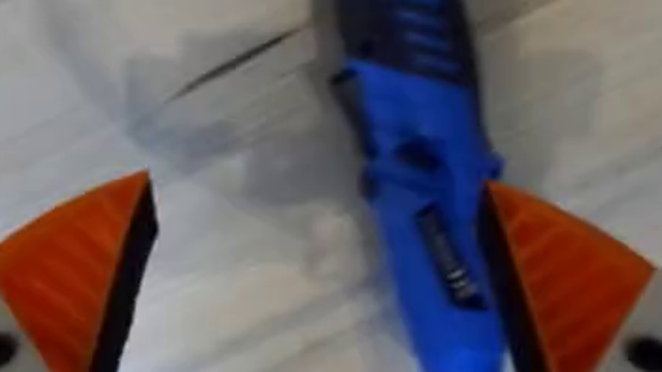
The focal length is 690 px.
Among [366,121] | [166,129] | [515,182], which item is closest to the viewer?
[366,121]

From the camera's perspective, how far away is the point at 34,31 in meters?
0.26

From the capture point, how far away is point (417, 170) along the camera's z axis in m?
0.26

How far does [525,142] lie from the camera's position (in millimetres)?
299

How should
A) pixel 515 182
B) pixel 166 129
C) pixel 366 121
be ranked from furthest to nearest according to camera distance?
pixel 515 182, pixel 166 129, pixel 366 121

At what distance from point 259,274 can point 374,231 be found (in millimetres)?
55

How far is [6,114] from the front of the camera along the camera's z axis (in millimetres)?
271

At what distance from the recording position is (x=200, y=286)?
30.7cm

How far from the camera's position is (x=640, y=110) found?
300mm

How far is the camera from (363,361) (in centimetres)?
33.0

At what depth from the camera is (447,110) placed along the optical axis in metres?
0.25

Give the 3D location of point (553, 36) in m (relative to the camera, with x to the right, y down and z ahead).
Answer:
(0.090, -0.061, 0.284)

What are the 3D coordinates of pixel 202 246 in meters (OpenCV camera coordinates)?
(-0.056, 0.026, 0.300)

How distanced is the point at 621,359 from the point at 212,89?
0.20 meters

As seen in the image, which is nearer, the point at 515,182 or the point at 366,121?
the point at 366,121

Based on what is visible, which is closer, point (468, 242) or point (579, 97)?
point (468, 242)

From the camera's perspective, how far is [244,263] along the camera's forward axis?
305 mm

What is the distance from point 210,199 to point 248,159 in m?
0.02

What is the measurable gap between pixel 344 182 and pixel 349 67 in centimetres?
6.1

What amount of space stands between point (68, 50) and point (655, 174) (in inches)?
10.02

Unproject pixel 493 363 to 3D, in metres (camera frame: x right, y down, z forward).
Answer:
(0.066, 0.073, 0.288)

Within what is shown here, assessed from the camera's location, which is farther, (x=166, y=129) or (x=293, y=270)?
(x=293, y=270)

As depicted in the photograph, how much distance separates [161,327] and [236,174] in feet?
0.27
